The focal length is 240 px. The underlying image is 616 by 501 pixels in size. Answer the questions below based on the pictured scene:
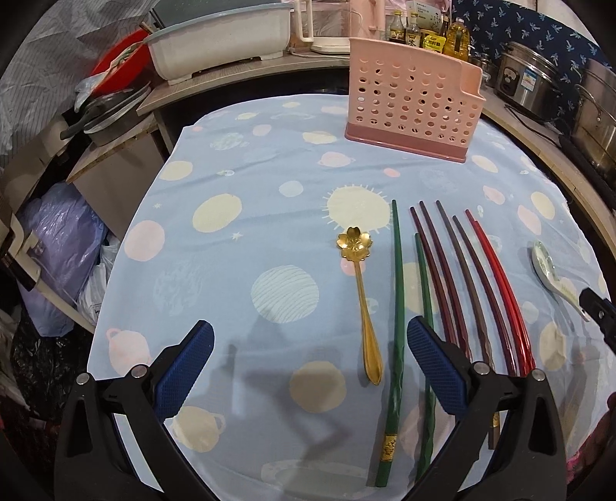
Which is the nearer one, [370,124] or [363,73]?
[363,73]

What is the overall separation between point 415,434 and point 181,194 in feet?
1.029

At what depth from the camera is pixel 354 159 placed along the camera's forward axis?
269 mm

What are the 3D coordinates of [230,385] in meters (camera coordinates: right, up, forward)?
(-0.052, -0.089, 0.132)

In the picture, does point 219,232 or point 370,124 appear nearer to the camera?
point 219,232

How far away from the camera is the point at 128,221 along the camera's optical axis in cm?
64.3

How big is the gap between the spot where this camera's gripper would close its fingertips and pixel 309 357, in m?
0.037

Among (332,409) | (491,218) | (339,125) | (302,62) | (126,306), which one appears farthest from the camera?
(302,62)

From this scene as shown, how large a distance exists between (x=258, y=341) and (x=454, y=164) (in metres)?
0.323

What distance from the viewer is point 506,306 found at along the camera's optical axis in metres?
0.148

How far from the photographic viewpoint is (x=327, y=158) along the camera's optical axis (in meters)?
0.271

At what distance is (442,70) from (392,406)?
1.094ft

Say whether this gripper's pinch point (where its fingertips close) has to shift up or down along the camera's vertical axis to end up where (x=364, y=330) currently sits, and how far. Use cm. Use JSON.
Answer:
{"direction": "down", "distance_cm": 2.0}

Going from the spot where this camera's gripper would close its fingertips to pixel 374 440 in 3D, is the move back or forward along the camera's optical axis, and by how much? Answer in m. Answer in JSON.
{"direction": "back", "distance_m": 0.023}

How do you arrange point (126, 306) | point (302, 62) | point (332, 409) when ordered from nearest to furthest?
1. point (332, 409)
2. point (126, 306)
3. point (302, 62)

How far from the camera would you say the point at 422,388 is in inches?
4.90

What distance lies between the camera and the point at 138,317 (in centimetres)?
15.6

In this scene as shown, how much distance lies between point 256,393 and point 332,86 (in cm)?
77.4

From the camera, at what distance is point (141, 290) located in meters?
0.170

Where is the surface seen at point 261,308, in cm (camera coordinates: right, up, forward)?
(-3.4, -4.2, 16.5)

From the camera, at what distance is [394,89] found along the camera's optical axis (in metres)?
0.227

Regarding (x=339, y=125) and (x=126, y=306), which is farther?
(x=339, y=125)

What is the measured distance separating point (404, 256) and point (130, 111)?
77.5 centimetres

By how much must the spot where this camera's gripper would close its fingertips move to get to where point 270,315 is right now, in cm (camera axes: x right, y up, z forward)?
(-2.7, -1.1, 3.1)

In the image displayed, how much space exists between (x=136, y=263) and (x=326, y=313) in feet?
0.598

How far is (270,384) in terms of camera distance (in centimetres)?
13.3

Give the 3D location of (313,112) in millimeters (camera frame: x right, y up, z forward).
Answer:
(9, 238, 363)
